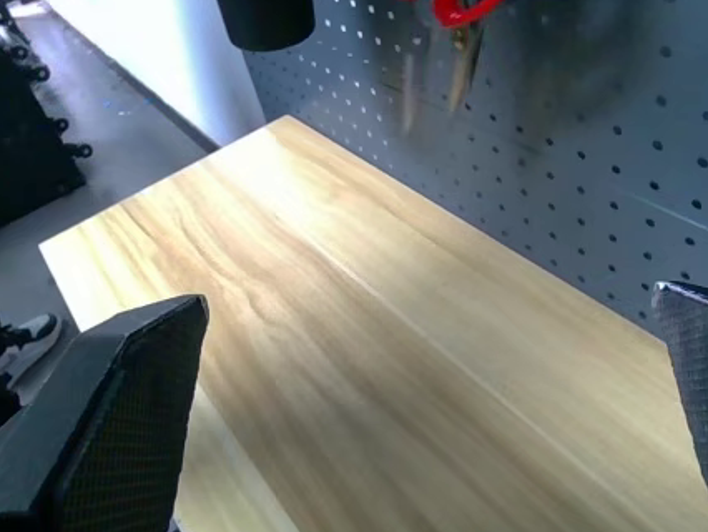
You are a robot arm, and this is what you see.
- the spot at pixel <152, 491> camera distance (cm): 7.9
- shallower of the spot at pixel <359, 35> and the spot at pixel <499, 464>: spot at pixel <499, 464>
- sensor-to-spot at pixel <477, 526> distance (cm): 35.0
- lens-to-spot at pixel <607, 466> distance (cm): 35.4
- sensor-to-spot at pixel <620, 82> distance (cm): 32.1
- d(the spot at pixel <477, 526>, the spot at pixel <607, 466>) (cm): 7.9
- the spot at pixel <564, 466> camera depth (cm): 36.1
